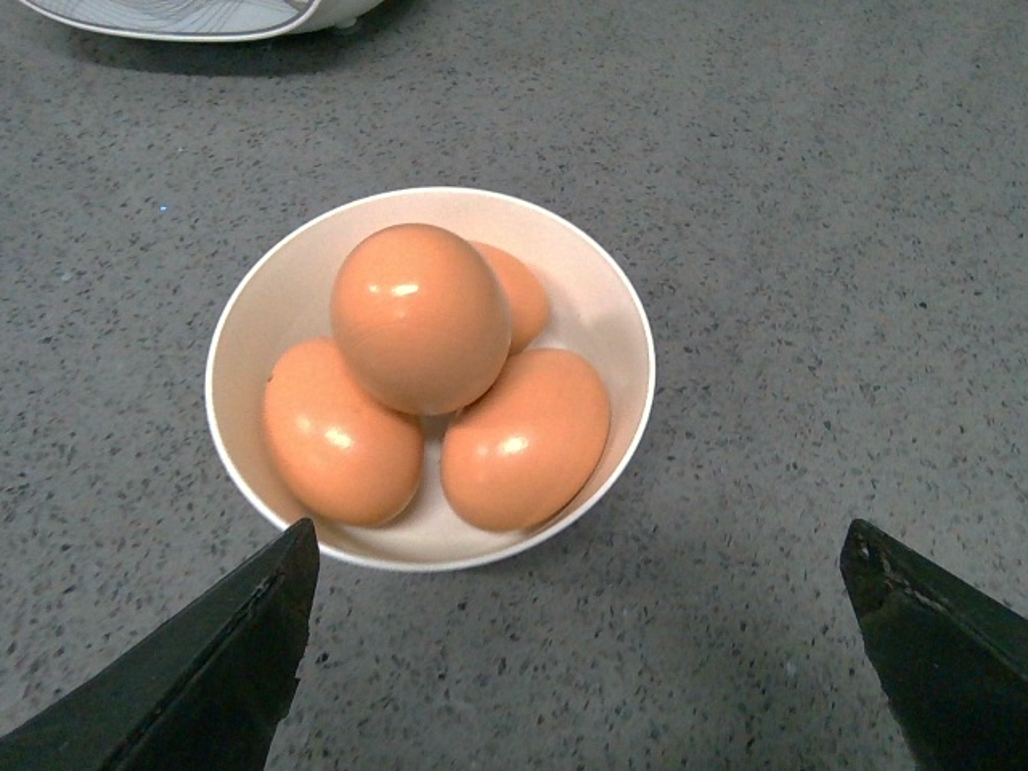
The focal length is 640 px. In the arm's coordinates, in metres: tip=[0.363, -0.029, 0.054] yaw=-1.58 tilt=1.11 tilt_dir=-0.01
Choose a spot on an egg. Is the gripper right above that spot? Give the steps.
Egg: at (347, 453)
Going straight down, the gripper lands at: (540, 657)
Gap right in the picture ≈ -0.050 m
Gap up in the picture ≈ 0.039 m
Picture right, in the arm's axes = (cos(yaw), sin(yaw)) = (cos(-1.58), sin(-1.58)) = (-0.009, -1.000)
Picture up, in the arm's axes = (-sin(yaw), cos(yaw)) = (1.000, -0.009)
Move = gap right * picture right + gap up * picture up = -0.050 * (-0.009, -1.000) + 0.039 * (1.000, -0.009) = (0.039, 0.050) m
Target = tip + move = (0.363, -0.029) + (0.039, 0.050) = (0.402, 0.021) m
Distance to move = sqrt(0.039^2 + 0.050^2) = 0.063 m
Lined up (within 0.02 m)? 0.063 >= 0.02, so no
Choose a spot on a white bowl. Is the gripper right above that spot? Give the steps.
White bowl: at (277, 309)
Going straight down, the gripper lands at: (540, 657)
Gap right in the picture ≈ -0.078 m
Gap up in the picture ≈ 0.085 m
Picture right, in the arm's axes = (cos(yaw), sin(yaw)) = (cos(-1.58), sin(-1.58)) = (-0.009, -1.000)
Picture up, in the arm's axes = (-sin(yaw), cos(yaw)) = (1.000, -0.009)
Move = gap right * picture right + gap up * picture up = -0.078 * (-0.009, -1.000) + 0.085 * (1.000, -0.009) = (0.086, 0.077) m
Target = tip + move = (0.363, -0.029) + (0.086, 0.077) = (0.449, 0.048) m
Distance to move = sqrt(0.086^2 + 0.077^2) = 0.115 m
Lined up (within 0.02 m)? 0.115 >= 0.02, so no
